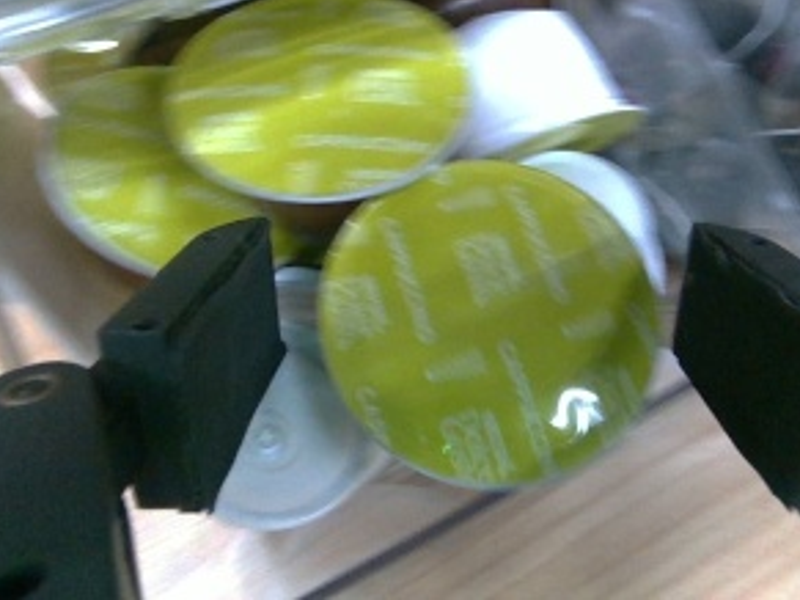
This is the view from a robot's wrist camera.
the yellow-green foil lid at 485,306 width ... 53mm
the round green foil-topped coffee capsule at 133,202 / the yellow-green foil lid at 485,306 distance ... 69mm
